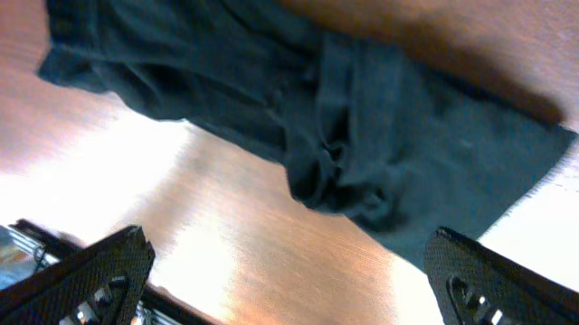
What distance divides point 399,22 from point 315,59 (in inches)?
2.16

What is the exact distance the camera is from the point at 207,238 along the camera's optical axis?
34.1 centimetres

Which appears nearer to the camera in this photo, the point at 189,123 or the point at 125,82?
the point at 125,82

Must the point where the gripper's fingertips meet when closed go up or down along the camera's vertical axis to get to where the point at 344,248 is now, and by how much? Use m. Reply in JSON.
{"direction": "down", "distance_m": 0.045}

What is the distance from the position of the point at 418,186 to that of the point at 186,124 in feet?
0.681

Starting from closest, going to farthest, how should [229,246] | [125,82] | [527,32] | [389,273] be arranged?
[527,32] < [125,82] < [389,273] < [229,246]

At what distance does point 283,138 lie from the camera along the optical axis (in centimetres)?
22.6

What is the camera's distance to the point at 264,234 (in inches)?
11.82

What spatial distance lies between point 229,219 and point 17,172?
1.331 ft

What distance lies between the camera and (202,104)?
0.762 feet

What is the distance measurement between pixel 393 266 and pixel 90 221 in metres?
0.434

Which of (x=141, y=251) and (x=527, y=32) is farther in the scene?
(x=527, y=32)

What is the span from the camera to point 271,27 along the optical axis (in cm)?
20.0

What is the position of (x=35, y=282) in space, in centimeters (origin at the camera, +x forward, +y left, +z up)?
(6.1, 5.3, -2.5)

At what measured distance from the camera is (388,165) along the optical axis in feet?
0.575

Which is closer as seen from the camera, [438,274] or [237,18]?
[438,274]

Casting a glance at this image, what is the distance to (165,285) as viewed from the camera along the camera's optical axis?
0.433 metres

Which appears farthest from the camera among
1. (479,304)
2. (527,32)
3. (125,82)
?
(125,82)

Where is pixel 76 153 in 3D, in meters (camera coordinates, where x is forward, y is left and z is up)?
(0.375, 0.272, 0.010)

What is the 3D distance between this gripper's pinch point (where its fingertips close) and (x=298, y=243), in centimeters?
19.8

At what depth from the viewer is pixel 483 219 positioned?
0.169 m

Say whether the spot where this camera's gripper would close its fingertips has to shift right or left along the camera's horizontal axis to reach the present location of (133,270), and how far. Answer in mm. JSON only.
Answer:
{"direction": "left", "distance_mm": 45}

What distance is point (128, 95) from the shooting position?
0.240m

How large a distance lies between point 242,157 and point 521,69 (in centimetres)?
20.7

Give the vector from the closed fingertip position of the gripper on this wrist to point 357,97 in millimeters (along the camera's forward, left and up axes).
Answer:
(62, -38, 69)

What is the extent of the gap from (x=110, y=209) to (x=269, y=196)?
0.853 ft

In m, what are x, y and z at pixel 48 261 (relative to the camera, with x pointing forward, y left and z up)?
(0.500, 0.410, -0.172)
